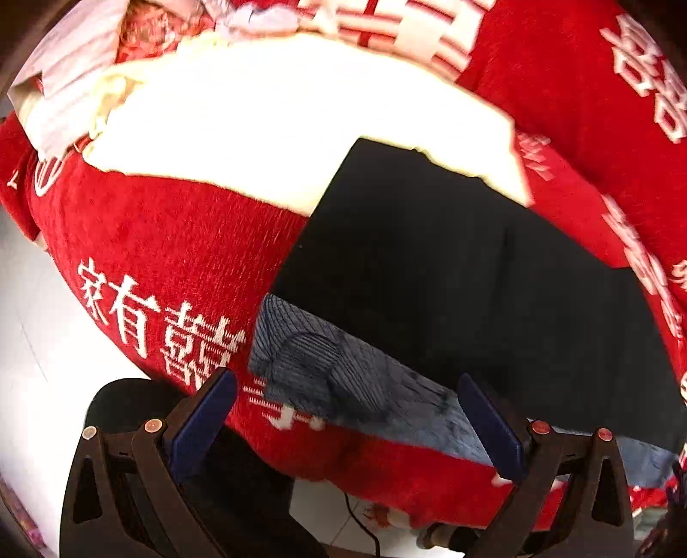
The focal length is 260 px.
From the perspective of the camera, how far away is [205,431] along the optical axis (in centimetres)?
7.7

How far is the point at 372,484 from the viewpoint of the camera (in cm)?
14.1

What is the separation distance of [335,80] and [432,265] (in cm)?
28.3

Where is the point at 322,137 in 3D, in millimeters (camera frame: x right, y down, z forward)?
(-20, -145, 225)

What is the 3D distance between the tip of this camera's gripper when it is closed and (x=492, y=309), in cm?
10.3

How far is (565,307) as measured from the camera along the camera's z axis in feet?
0.506

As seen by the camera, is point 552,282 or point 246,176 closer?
point 552,282

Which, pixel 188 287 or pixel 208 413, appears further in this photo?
pixel 188 287

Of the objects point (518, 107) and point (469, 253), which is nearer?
point (469, 253)

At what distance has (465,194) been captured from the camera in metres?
0.178

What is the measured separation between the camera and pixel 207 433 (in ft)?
0.256

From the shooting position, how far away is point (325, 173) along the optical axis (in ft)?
0.695

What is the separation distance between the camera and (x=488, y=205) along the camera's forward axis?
0.177m

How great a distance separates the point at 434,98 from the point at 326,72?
0.152 meters

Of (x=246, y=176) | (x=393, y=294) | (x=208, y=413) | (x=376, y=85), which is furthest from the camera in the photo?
(x=376, y=85)

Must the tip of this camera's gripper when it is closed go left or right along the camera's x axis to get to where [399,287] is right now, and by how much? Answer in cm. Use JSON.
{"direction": "right", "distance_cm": 3.4}

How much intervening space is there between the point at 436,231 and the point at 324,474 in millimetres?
179

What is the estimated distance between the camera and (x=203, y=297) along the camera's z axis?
0.174 metres

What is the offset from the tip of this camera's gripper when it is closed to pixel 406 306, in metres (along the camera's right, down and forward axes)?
(0.038, -0.024, 0.024)

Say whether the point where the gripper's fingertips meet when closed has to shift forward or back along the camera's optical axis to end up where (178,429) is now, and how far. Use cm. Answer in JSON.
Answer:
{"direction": "back", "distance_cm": 6.7}

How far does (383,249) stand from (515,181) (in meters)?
0.213

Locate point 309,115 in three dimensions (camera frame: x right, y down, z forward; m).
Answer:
(-0.035, -0.181, 0.234)

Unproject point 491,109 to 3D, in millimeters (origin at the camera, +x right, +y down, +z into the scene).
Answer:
(240, -289, 306)

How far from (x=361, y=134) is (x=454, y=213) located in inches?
5.24

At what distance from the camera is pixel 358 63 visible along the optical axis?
11.52 inches

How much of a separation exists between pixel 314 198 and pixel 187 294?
4.87 inches

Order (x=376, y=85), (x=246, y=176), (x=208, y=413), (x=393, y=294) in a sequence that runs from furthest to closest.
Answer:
(x=376, y=85) → (x=246, y=176) → (x=393, y=294) → (x=208, y=413)
